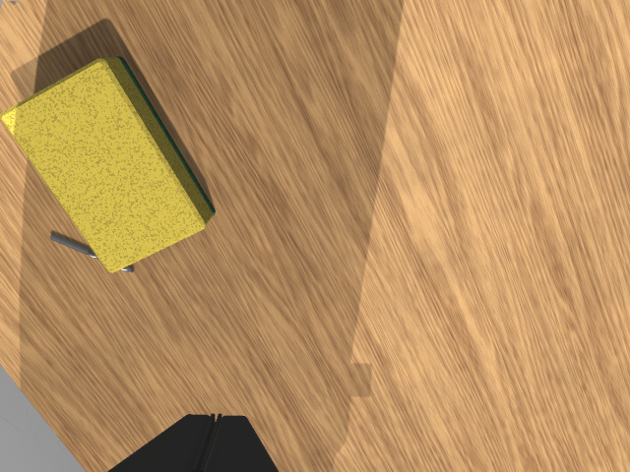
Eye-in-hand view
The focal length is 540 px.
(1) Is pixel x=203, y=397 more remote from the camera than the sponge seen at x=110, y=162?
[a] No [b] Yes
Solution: [b] Yes
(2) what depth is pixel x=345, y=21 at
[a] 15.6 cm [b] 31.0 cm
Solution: [b] 31.0 cm
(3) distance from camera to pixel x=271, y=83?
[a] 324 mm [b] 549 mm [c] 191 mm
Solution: [a] 324 mm
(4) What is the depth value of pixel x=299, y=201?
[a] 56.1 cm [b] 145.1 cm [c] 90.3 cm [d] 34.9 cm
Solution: [d] 34.9 cm
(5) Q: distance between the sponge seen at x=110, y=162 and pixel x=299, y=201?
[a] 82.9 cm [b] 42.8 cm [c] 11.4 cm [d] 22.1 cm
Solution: [c] 11.4 cm
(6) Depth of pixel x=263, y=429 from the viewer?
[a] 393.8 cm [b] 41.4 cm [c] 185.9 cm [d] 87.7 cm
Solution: [b] 41.4 cm
